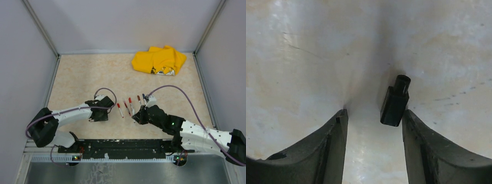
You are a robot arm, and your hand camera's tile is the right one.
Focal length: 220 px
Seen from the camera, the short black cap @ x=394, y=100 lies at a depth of 138 mm.
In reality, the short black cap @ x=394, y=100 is 15 mm wide.
